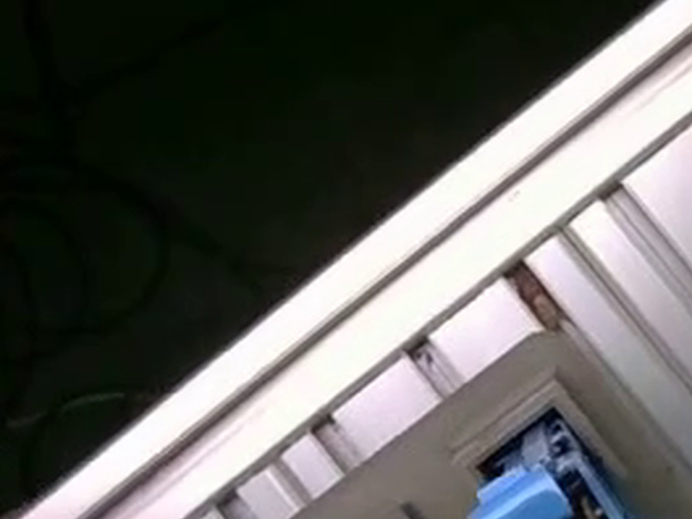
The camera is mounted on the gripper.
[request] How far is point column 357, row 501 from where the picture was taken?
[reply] 32.7 cm.
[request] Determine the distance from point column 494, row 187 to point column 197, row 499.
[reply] Straight line: 13.9 cm.
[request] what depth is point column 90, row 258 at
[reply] 124.8 cm or so.
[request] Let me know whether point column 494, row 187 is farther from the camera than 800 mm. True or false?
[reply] False
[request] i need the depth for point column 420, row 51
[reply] 118.2 cm.
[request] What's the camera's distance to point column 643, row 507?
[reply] The depth is 31.3 cm.
